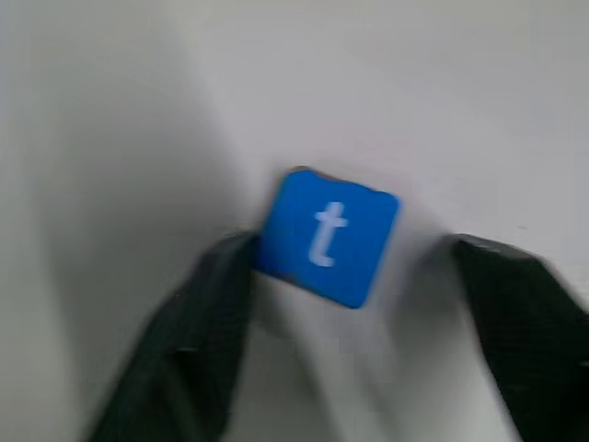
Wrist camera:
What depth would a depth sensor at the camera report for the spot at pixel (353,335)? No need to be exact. 10 cm
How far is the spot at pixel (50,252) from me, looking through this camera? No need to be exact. 11 cm
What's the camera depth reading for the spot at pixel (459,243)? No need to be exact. 9 cm
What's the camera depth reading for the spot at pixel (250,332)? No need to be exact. 10 cm
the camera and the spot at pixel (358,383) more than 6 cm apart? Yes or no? yes
